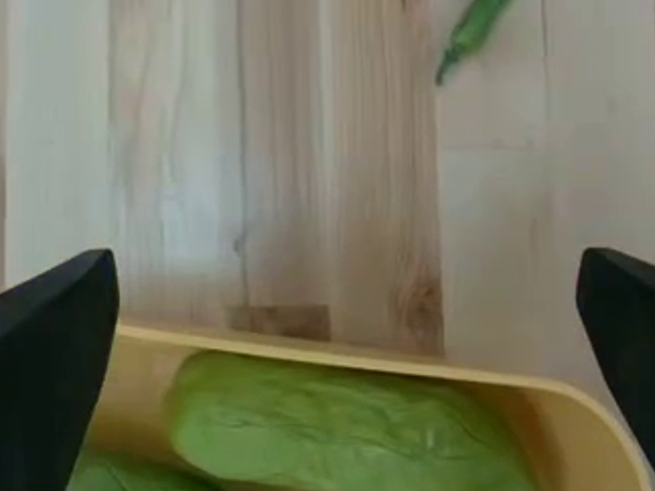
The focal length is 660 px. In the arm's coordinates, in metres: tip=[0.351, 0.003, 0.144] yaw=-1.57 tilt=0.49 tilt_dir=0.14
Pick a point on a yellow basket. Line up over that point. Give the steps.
Yellow basket: at (526, 408)
Going straight down, the gripper lands at: (344, 269)
Offset right in the picture: about 0.060 m
Offset up in the picture: about -0.046 m
Picture right, in the arm's axes = (cos(yaw), sin(yaw)) = (cos(-1.57), sin(-1.57)) = (0.001, -1.000)
Picture up, in the arm's axes = (-sin(yaw), cos(yaw)) = (1.000, 0.001)
Move = offset right * picture right + offset up * picture up = 0.060 * (0.001, -1.000) + (-0.046) * (1.000, 0.001) = (-0.046, -0.060) m
New position = tip + move = (0.351, 0.003) + (-0.046, -0.060) = (0.305, -0.057) m
Length of the move = sqrt((-0.046)^2 + (-0.060)^2) = 0.076 m
Lined up already (within 0.02 m)? 0.076 >= 0.02, so no
